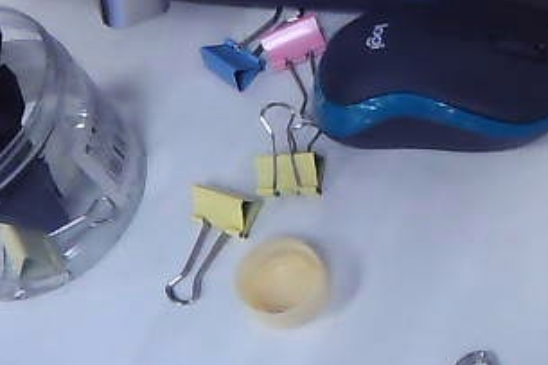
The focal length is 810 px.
Distance of the cream disc from the lens, in centimeters?
Answer:
30.0 cm
Can I get the width of the cream disc, in centimeters?
Answer:
3.3 cm
